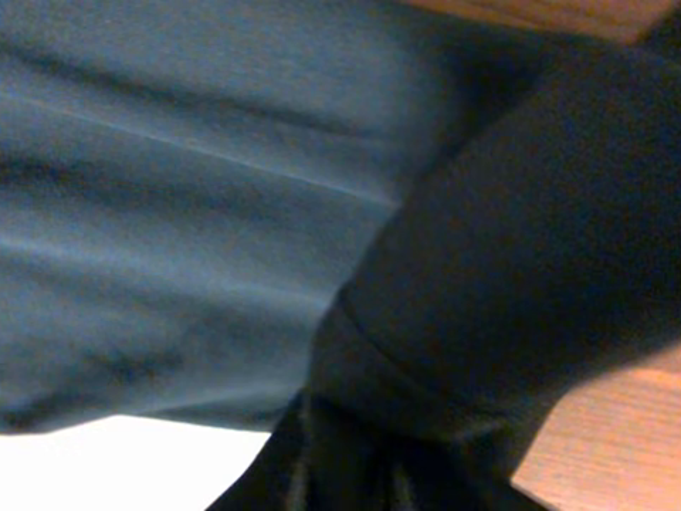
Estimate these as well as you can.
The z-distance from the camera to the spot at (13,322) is 17.5 centimeters.
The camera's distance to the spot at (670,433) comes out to 18.8 centimeters.
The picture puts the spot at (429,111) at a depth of 13.7 centimeters.
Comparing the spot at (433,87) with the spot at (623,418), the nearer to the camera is the spot at (433,87).
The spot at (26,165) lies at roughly 15.1 centimeters from the camera.
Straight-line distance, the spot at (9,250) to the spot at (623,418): 24.4 centimeters.
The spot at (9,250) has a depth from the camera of 16.3 centimeters.
